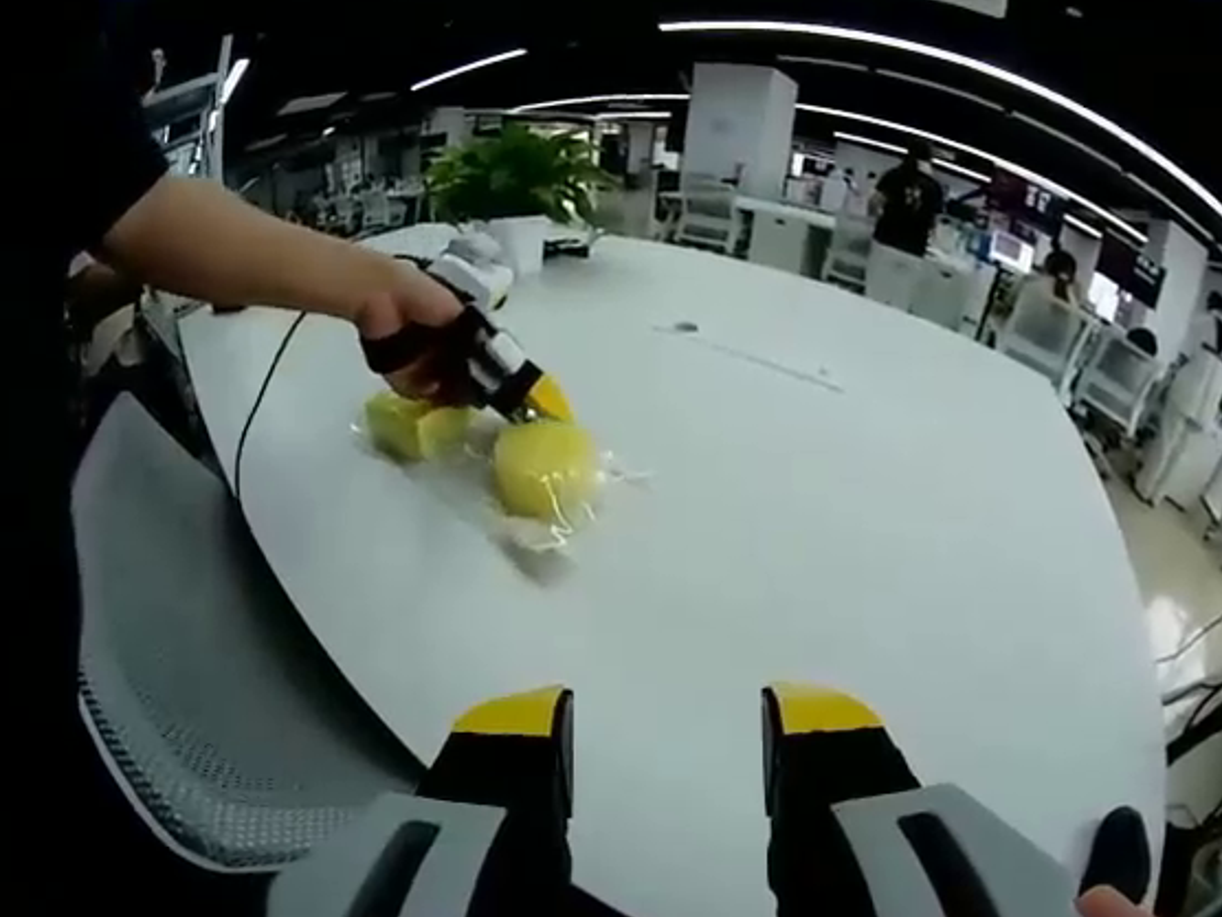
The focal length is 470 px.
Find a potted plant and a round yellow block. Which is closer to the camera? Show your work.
Potted plant: at (517, 181), depth ~ 67.6 cm
Round yellow block: at (546, 460), depth ~ 32.3 cm
Compare the depths: 32.3 < 67.6
Closer: round yellow block
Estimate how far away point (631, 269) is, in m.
0.926
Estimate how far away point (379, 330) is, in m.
0.286
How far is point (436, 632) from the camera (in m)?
0.249
